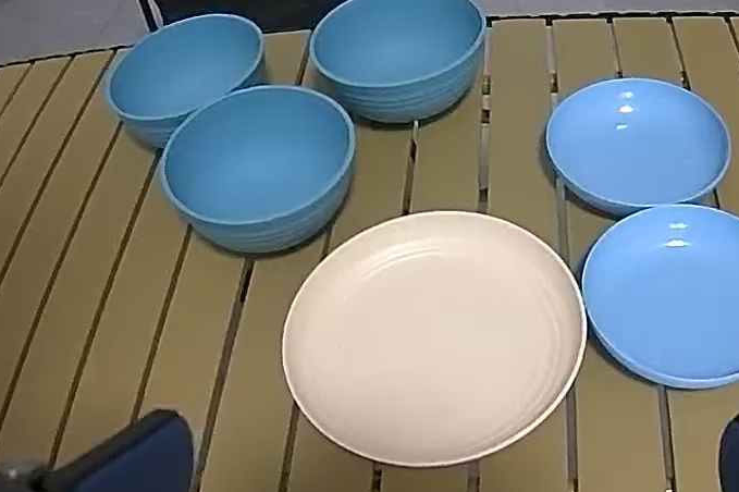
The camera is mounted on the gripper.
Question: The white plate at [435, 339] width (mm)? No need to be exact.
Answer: 192

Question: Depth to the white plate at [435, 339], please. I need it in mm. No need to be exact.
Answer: 521

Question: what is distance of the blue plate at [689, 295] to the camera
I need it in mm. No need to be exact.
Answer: 516

